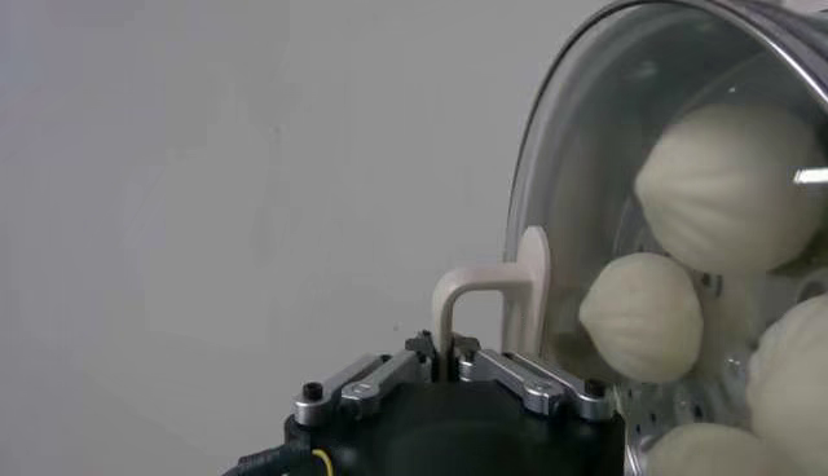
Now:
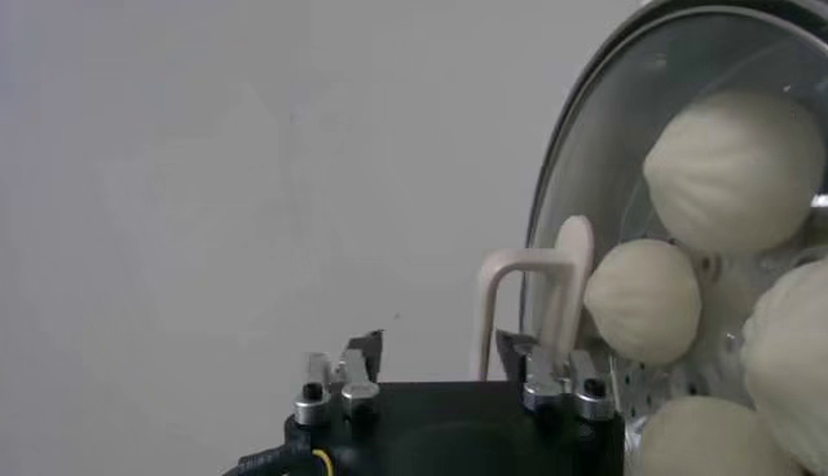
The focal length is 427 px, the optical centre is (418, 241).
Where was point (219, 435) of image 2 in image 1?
[224, 451]
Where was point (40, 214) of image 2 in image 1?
[29, 239]
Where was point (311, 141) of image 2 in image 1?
[299, 152]
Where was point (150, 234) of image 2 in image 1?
[142, 255]
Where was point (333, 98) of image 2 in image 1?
[319, 107]
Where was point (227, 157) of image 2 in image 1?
[214, 172]
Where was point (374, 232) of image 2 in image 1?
[368, 241]
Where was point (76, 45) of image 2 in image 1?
[53, 65]
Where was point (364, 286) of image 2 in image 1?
[361, 297]
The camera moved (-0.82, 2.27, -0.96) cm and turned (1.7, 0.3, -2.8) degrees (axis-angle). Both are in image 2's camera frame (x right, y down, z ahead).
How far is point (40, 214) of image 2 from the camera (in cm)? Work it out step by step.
Match in image 1: (29, 239)
Lens distortion: small
Corrected for the turn = (29, 239) rotated by (-1.7, -0.3, 2.8) degrees = (25, 233)
Disparity in y = 233 − 214 = 19 px
Pixels from centre = 233 − 241 = -8 px
Depth = (focal length × move down − pixels from centre × move ahead) ÷ disparity = (427 × 2.27 − (-8) × (-0.96)) ÷ 19 = (969.29 − 7.68) ÷ 19 = 961.61 ÷ 19 = 50.6 cm
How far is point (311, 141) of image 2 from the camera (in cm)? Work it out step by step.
Match in image 1: (299, 152)
Lens distortion: small
Corrected for the turn = (299, 152) rotated by (-1.7, -0.3, 2.8) degrees = (301, 159)
Disparity in y = 159 − 141 = 18 px
Pixels from centre = 159 − 241 = -82 px
Depth = (focal length × move down − pixels from centre × move ahead) ÷ disparity = (427 × 2.27 − (-82) × (-0.96)) ÷ 18 = (969.29 − 78.72) ÷ 18 = 890.57 ÷ 18 = 49.5 cm
